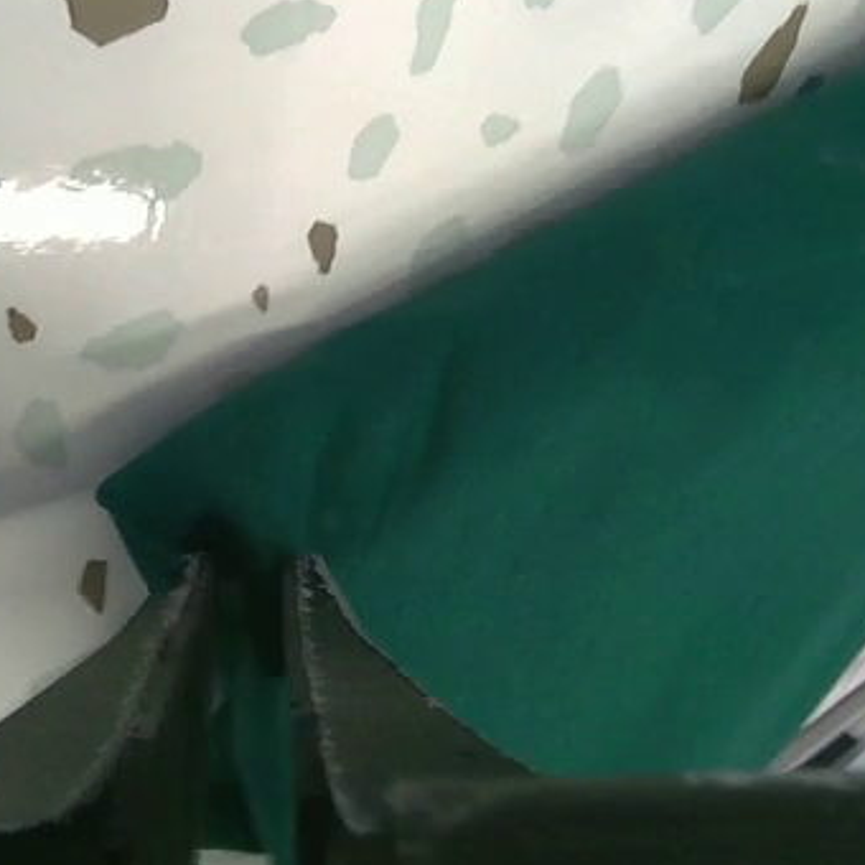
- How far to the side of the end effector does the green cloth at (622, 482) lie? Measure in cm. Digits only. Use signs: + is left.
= -6.8
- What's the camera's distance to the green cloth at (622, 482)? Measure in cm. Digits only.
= 18.6
